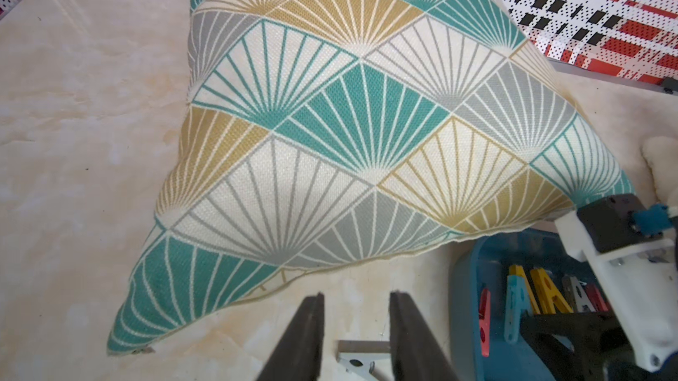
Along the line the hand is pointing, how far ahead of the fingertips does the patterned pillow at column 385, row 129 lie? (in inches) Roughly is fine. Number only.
4

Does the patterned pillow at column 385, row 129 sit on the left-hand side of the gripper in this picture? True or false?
False.

